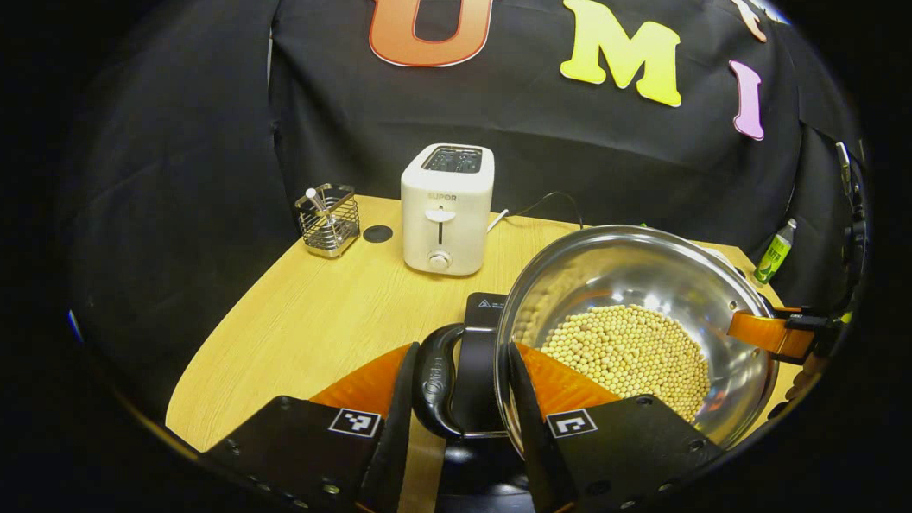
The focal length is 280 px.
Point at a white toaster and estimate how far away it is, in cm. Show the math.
Position in the image: (449, 174)
Endpoints: (401, 202), (489, 213)
Size in pixels = sqrt((489 - 401)^2 + (213 - 202)^2) = 89 px
True size: about 11.1 cm
Distance = focal length * true size / size in pixels = 280 * 11.1 / 89 = 34.9 cm
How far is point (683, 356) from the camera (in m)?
0.17
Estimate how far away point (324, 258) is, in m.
0.39
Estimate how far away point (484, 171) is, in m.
0.37
